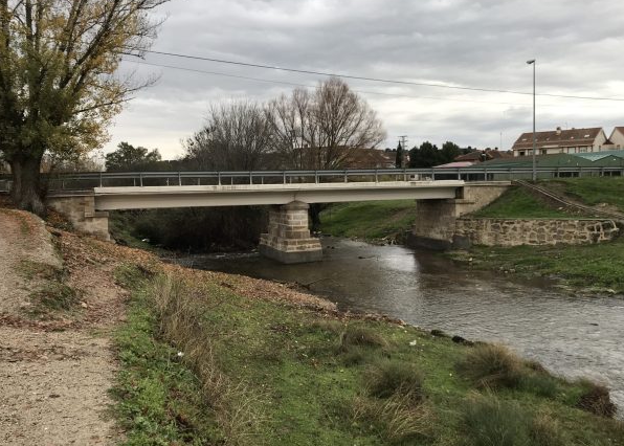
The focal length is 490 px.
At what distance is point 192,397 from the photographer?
217 inches

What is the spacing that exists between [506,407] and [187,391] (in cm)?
421

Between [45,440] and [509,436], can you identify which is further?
[509,436]

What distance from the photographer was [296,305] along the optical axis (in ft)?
46.2

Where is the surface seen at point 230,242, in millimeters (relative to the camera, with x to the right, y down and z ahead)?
(-6333, 1501, 38237)

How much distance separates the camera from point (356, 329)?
34.2 ft

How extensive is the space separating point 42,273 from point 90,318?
2594mm

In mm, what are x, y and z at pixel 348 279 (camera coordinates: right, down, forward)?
(1748, 2706, 23757)

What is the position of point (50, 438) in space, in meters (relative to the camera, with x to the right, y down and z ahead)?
(-2.25, 1.85, 4.25)

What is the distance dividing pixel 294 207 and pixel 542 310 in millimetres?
17996

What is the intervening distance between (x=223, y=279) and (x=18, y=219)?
7483 millimetres

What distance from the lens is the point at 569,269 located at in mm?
22881

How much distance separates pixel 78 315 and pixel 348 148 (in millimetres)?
41538

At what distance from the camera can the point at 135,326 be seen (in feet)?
26.0

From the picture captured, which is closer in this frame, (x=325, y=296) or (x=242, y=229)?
(x=325, y=296)

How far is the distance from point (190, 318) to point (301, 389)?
2549 millimetres

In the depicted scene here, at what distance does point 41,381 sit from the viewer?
17.8ft

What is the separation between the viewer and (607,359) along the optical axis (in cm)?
1131

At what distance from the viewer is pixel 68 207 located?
25.0 meters

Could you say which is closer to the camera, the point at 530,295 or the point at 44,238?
the point at 44,238

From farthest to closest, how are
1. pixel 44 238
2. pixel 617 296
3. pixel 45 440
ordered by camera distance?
pixel 617 296 → pixel 44 238 → pixel 45 440

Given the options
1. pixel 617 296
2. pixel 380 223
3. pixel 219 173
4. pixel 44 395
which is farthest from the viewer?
pixel 380 223

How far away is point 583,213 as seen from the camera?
98.5 feet
